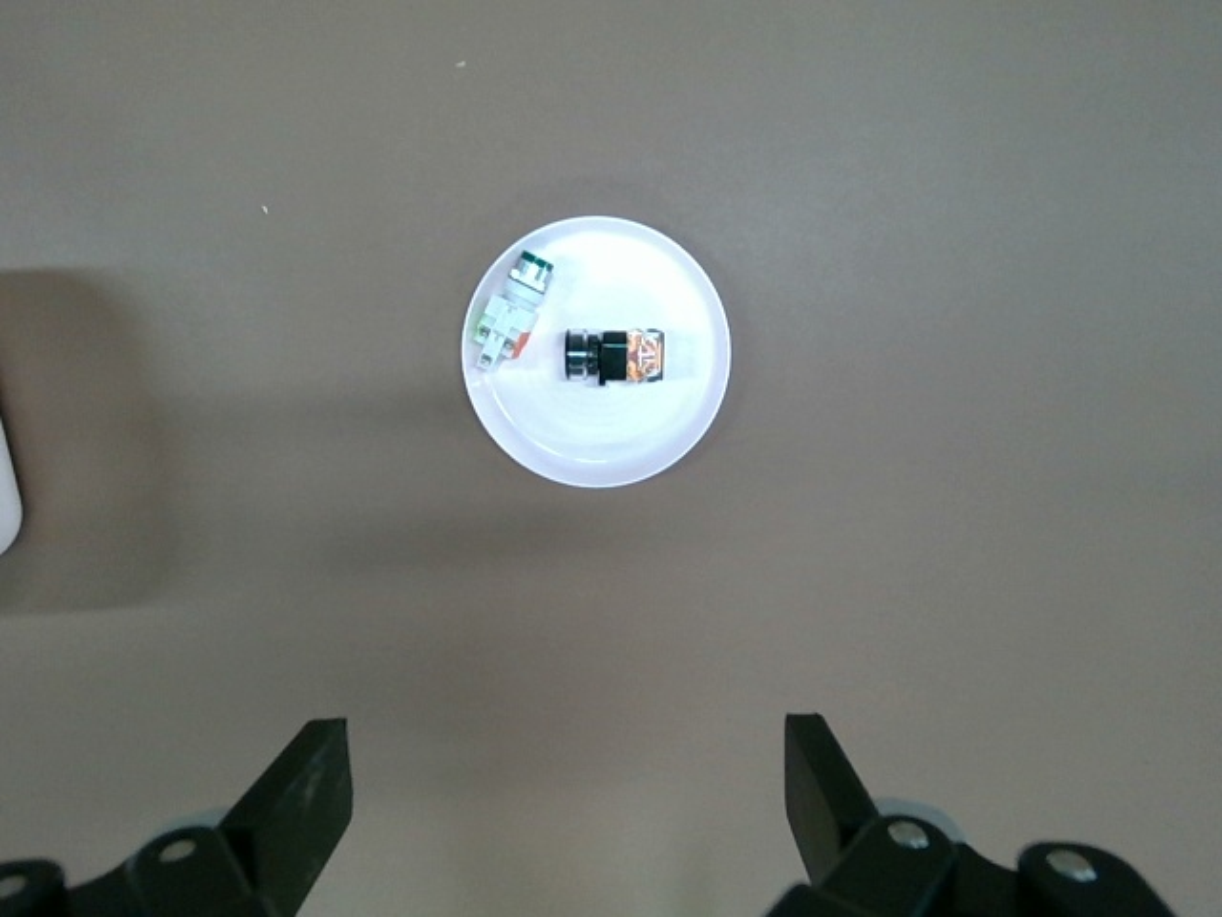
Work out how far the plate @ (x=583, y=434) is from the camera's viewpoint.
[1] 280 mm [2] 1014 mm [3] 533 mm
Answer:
3
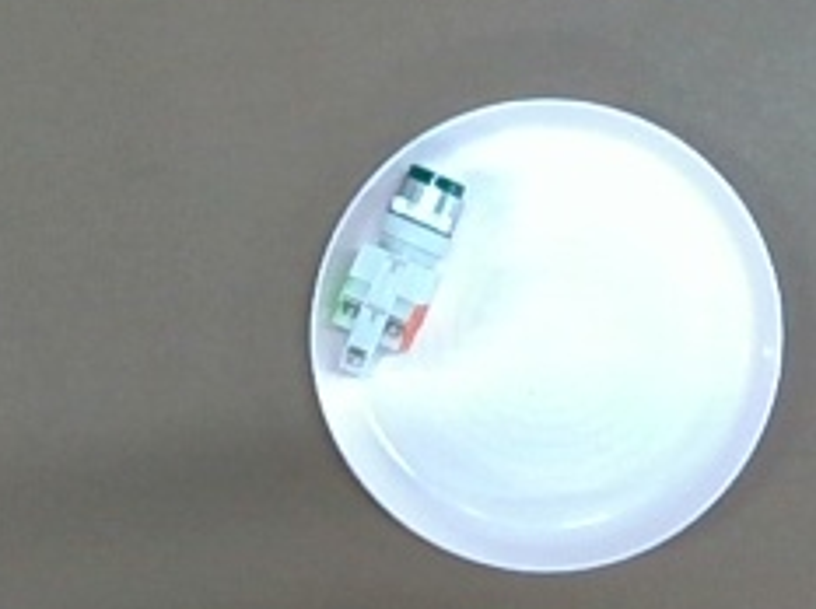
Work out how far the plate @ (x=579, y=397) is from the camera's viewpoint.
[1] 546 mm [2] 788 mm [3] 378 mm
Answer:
1
